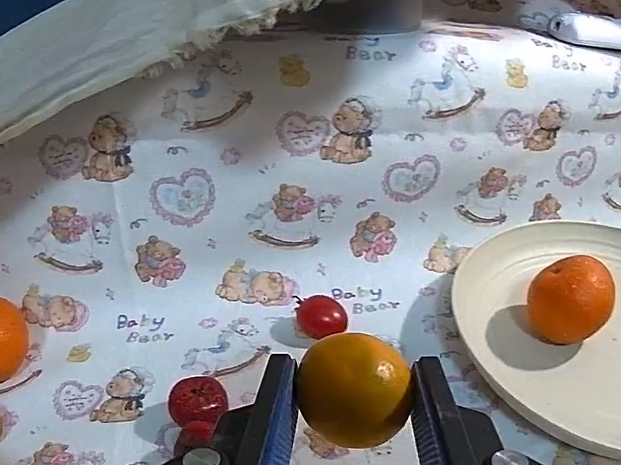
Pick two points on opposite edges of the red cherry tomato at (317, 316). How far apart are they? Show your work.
True size ~ 2.6 cm
Edges: (296, 323), (344, 308)
Apparent size = sqrt((344 - 296)**2 + (323 - 308)**2) = 50 px
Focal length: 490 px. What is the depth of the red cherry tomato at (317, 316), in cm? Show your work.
Distance = focal length * true size / apparent size = 490 * 2.6 / 50 = 25.5 cm
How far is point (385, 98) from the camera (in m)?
0.26
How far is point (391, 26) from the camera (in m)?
0.27
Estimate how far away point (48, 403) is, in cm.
20.8
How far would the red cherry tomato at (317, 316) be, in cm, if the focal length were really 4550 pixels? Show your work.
Distance = focal length * true size / apparent size = 4550 * 2.6 / 50 = 236.6 cm
